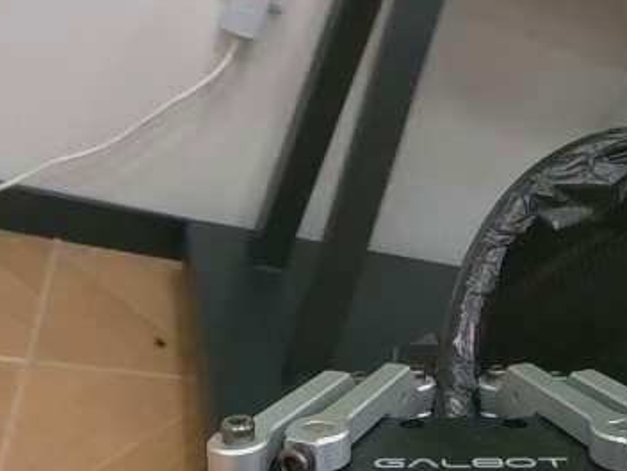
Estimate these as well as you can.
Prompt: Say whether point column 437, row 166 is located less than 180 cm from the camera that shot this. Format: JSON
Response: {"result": true}

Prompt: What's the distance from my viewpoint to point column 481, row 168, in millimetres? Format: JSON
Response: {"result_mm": 977}

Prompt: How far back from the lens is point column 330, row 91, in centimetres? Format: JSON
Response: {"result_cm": 73.4}

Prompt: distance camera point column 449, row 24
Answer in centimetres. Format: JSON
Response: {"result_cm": 86.5}

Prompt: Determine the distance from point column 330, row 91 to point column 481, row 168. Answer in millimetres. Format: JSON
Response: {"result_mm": 333}

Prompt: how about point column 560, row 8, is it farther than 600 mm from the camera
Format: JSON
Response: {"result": true}

